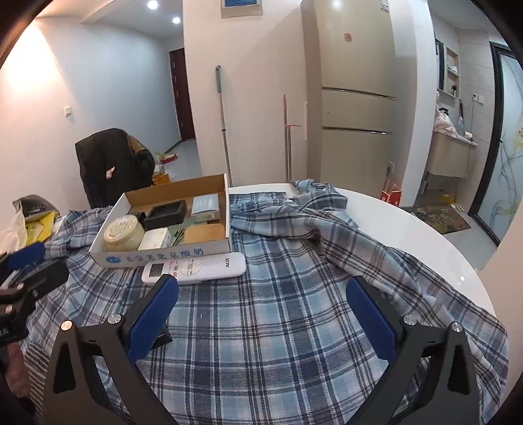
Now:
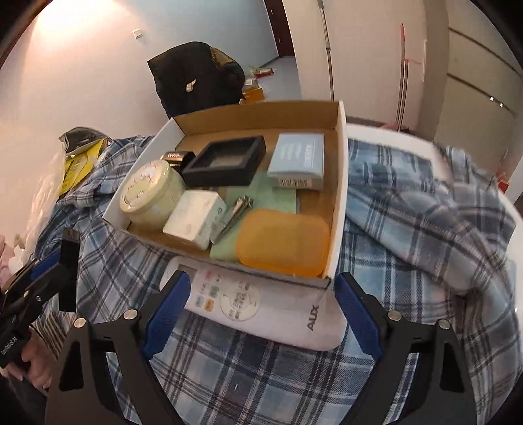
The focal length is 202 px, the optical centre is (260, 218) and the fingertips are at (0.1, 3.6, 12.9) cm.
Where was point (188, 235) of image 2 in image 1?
[156, 247]
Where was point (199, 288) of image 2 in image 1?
[167, 269]
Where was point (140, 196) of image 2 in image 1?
[122, 232]
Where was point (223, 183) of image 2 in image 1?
[167, 225]
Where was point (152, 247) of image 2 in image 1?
[127, 268]
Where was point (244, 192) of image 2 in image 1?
[180, 227]
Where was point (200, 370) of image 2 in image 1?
[177, 316]
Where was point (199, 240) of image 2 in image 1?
[162, 247]
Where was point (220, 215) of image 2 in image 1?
[169, 239]
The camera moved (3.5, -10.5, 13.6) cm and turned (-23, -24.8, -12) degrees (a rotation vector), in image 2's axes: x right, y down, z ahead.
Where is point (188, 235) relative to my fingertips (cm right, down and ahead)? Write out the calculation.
Match in image 1: (156, 247)
Lens distortion: large, but it mostly cancels out here
Corrected for the turn = (156, 247) rotated by (23, 24.8, 12) degrees = (255, 153)
Parallax in y = 153 - 235 = -82 px
Pixels from centre = 153 - 218 = -65 px
Depth = (focal length * move down - pixels from centre * move ahead) / parallax = (202 * (-10.5) - (-65) * 13.6) / (-82) = (-2121 - (-884)) / (-82) = -1237 / (-82) = 15.1 cm
Right of the camera ≈ -5.7 cm
Down from the camera ≈ 1.4 cm
From the fingertips = (right, down, depth) - fingertips = (-5.7, 1.4, 15.1) - (0.1, 3.6, 12.9) = (-5.8, -2.2, 2.2) cm
Between the fingers? no
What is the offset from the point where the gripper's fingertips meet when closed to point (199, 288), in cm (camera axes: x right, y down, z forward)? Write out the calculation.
Match in image 1: (167, 269)
Lens distortion: large, but it mostly cancels out here
Corrected for the turn = (167, 269) rotated by (23, 24.8, 12) degrees = (262, 175)
Parallax in y = 175 - 288 = -113 px
Pixels from centre = 175 - 218 = -43 px
Depth = (focal length * move down - pixels from centre * move ahead) / parallax = (202 * (-10.5) - (-43) * 13.6) / (-113) = (-2121 - (-584.8)) / (-113) = -1536.2 / (-113) = 13.6 cm
Right of the camera ≈ -4.5 cm
Down from the camera ≈ 5.1 cm
From the fingertips = (right, down, depth) - fingertips = (-4.5, 5.1, 13.6) - (0.1, 3.6, 12.9) = (-4.6, 1.5, 0.7) cm
Between the fingers? maybe
